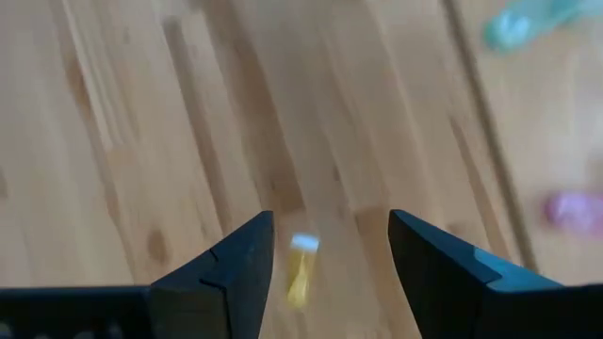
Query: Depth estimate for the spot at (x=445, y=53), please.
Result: 33.9 centimetres
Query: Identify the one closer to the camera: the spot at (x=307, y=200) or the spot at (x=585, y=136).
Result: the spot at (x=585, y=136)
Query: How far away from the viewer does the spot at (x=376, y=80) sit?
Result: 33.0 centimetres
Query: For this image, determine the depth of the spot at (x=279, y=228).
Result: 31.0 centimetres
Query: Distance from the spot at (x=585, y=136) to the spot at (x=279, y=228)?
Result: 24.9 centimetres
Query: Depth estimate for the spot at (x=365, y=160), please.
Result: 32.3 centimetres
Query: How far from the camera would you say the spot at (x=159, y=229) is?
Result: 30.0 centimetres
